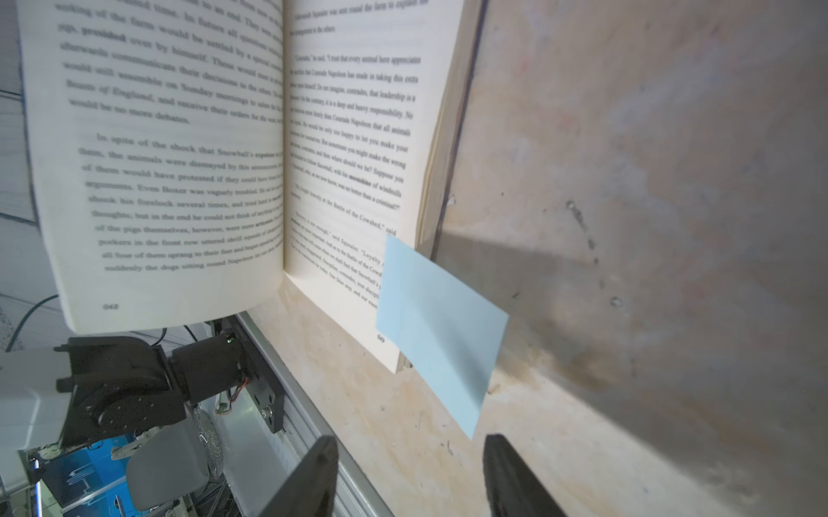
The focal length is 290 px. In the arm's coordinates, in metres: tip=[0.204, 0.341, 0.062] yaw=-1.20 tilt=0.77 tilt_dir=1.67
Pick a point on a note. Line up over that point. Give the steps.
Note: pixel (440, 326)
Where the gripper would land: (455, 397)
Gap right in the picture ≈ -0.010 m
Gap up in the picture ≈ 0.023 m
Picture right, in the arm's axes = (cos(yaw), sin(yaw)) = (cos(-1.20), sin(-1.20)) = (0.362, -0.932)
Picture up, in the arm's axes = (-sin(yaw), cos(yaw)) = (0.932, 0.362)
Move = gap right × picture right + gap up × picture up = -0.010 × (0.362, -0.932) + 0.023 × (0.932, 0.362) = (0.018, 0.018) m
New position = tip + move = (0.204, 0.341) + (0.018, 0.018) = (0.222, 0.359) m
Distance to move = √(0.018² + 0.018²) = 0.025 m
Lined up already (within 0.02 m)? 0.025 ≥ 0.02, so no
